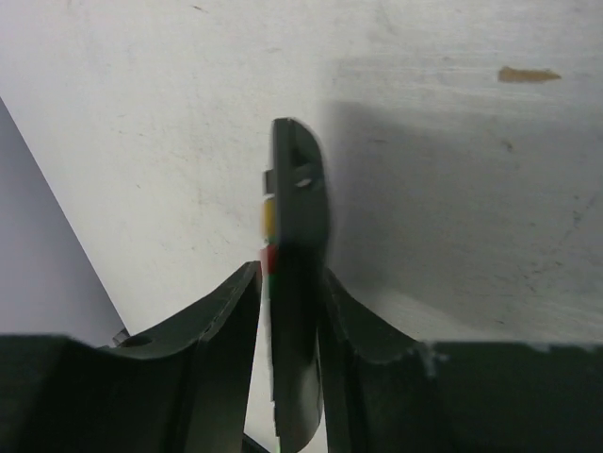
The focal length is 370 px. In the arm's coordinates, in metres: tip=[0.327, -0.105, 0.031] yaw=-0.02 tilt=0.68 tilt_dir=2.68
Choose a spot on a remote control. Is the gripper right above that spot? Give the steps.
Remote control: at (297, 284)
Where the gripper would land: (318, 246)
Offset right in the picture ≈ 0.021 m (measured in the arm's xy plane; from this camera angle, the point appears left of the landing spot)
Offset up in the picture ≈ 0.021 m (measured in the arm's xy plane; from this camera angle, the point appears below the landing spot)
Picture right, in the arm's axes = (cos(yaw), sin(yaw)) = (cos(-0.02), sin(-0.02)) = (1.000, -0.020)
Picture up, in the arm's axes = (-sin(yaw), cos(yaw)) = (0.020, 1.000)
Move = offset right * picture right + offset up * picture up = 0.021 * (1.000, -0.020) + 0.021 * (0.020, 1.000) = (0.021, 0.021) m
Goal = tip + move = (0.327, -0.105) + (0.021, 0.021) = (0.348, -0.084) m
Length of the move = sqrt(0.021^2 + 0.021^2) = 0.030 m
Lined up (within 0.02 m)? 0.030 >= 0.02, so no
